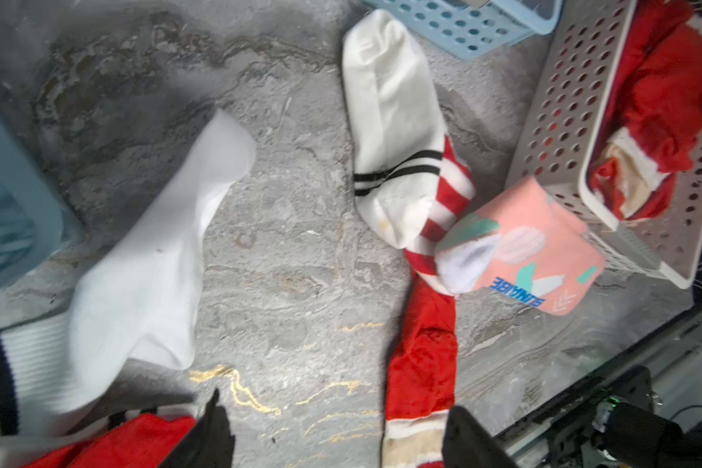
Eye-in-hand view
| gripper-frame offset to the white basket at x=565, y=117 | Right: 21.0 cm, up: 4.0 cm, forward: 26.2 cm |
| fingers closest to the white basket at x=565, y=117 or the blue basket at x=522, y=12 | The blue basket |
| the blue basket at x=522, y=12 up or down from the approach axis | Up |
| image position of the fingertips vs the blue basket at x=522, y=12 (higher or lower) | Lower |
